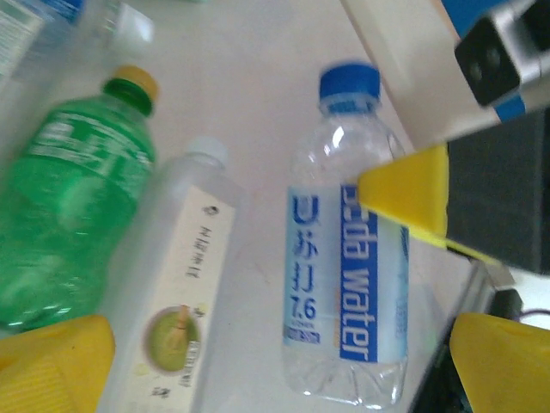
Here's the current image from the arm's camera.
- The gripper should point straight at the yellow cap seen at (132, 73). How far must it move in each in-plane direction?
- Left: 9.1 centimetres / up: 5.6 centimetres.
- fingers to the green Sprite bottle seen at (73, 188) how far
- Around 11.6 centimetres.
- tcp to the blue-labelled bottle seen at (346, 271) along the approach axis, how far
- Around 5.4 centimetres.
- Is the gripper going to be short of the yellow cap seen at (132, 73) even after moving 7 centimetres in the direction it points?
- Yes.
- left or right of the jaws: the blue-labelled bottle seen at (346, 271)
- Right.
